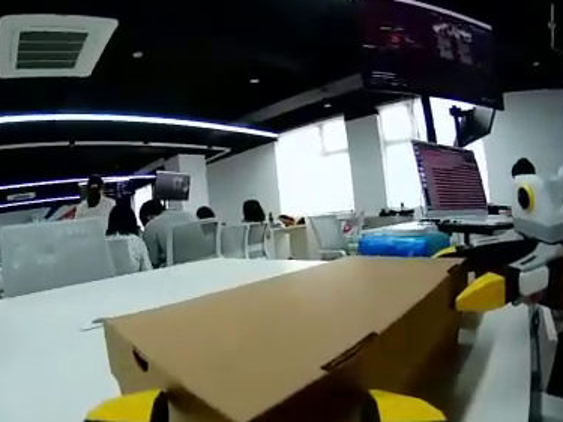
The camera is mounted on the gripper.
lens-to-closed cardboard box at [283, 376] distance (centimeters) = 10.3
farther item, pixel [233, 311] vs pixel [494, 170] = pixel [494, 170]
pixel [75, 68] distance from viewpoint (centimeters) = 222.8
